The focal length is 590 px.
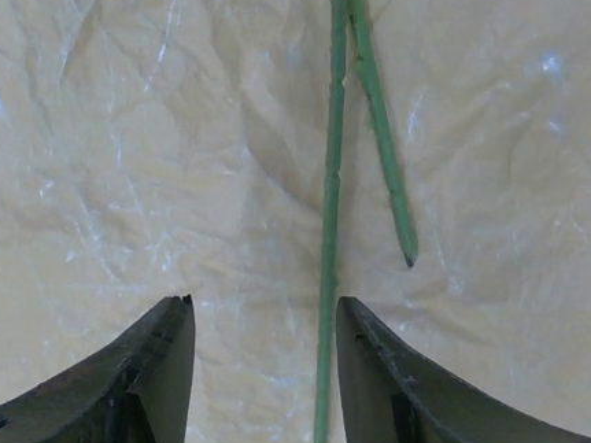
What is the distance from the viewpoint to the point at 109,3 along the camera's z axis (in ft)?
0.577

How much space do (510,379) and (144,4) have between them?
0.550 feet

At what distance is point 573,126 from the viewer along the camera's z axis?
6.99 inches

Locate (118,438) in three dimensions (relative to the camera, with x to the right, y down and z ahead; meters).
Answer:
(-0.023, 0.029, 0.077)

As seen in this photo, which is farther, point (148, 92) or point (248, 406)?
point (248, 406)

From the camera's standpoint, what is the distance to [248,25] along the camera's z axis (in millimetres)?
176

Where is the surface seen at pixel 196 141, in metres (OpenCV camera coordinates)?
(-0.031, -0.025, 0.187)

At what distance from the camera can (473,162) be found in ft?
0.601

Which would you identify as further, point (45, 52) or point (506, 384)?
point (506, 384)

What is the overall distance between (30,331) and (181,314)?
0.109 meters

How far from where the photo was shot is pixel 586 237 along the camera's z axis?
186 mm

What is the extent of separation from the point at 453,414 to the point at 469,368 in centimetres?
13.1

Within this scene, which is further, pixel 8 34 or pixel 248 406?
pixel 248 406

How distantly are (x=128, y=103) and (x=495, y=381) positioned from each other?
5.95 inches

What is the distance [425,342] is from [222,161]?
90mm

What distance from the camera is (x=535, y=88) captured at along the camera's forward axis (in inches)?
6.91

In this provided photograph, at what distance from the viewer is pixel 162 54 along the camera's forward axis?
17.9cm

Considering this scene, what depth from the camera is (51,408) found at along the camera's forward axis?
77 millimetres

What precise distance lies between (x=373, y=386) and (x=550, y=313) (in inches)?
4.71

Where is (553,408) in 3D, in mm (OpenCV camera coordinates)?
(87, 63, 201)

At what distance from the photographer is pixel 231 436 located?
0.698 feet
